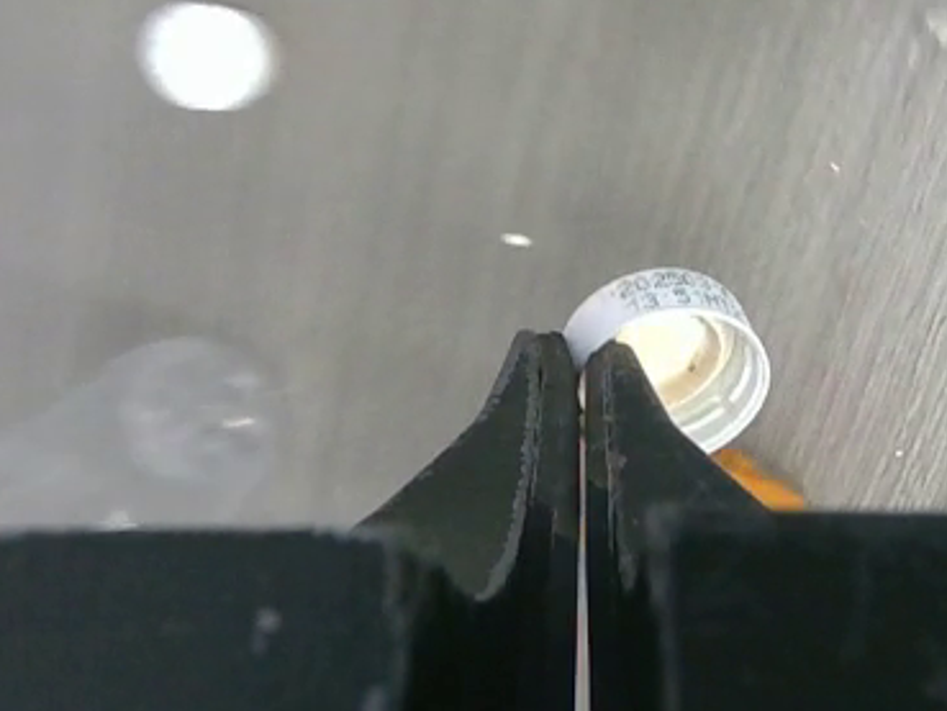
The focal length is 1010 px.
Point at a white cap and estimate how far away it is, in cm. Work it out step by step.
Location: (206, 55)
Edge pixels: (206, 3), (206, 111)
Size in pixels = 111 - 3 = 108 px
Physical size ~ 3.2 cm
Distance from the camera = focal length * physical size / size in pixels = 1010 * 3.2 / 108 = 29.9 cm
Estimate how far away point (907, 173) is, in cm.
28.8
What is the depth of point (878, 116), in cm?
28.5
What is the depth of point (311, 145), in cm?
30.9
